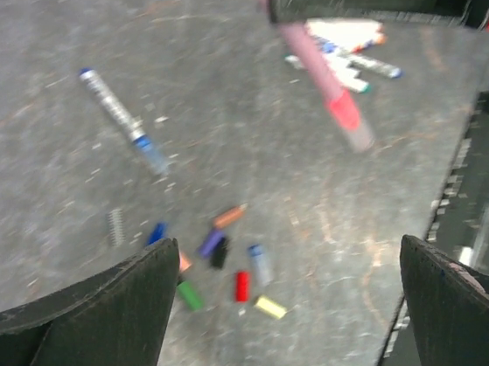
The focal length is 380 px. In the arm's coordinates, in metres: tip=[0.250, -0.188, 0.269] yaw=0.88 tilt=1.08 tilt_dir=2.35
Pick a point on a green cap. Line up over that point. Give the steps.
Green cap: pixel (187, 293)
Going straight down, the gripper lands at: (243, 261)
Offset right in the image: about -0.056 m
Offset up in the image: about -0.032 m
Image right, in the arm's axes = (cos(yaw), sin(yaw)) = (cos(0.88), sin(0.88)) = (0.637, 0.771)
Image up, in the arm's axes = (-sin(yaw), cos(yaw)) = (-0.771, 0.637)
Move = offset right * image right + offset up * image up = -0.056 * (0.637, 0.771) + (-0.032) * (-0.771, 0.637) = (-0.011, -0.064) m
Target = tip + move = (0.250, -0.188) + (-0.011, -0.064) = (0.239, -0.252) m
Length of the move = sqrt((-0.011)^2 + (-0.064)^2) = 0.065 m
Lined up before moving (within 0.02 m)? 0.065 >= 0.02, so no
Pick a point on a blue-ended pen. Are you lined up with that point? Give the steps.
Blue-ended pen: pixel (89, 76)
Going straight down, the gripper lands at: (243, 261)
Offset right in the image: about -0.163 m
Offset up in the image: about 0.187 m
Image right, in the arm's axes = (cos(yaw), sin(yaw)) = (cos(0.88), sin(0.88)) = (0.637, 0.771)
Image up, in the arm's axes = (-sin(yaw), cos(yaw)) = (-0.771, 0.637)
Move = offset right * image right + offset up * image up = -0.163 * (0.637, 0.771) + 0.187 * (-0.771, 0.637) = (-0.248, -0.007) m
Target = tip + move = (0.250, -0.188) + (-0.248, -0.007) = (0.002, -0.195) m
Length of the move = sqrt((-0.248)^2 + (-0.007)^2) = 0.248 m
Lined up (within 0.02 m)? 0.248 >= 0.02, so no
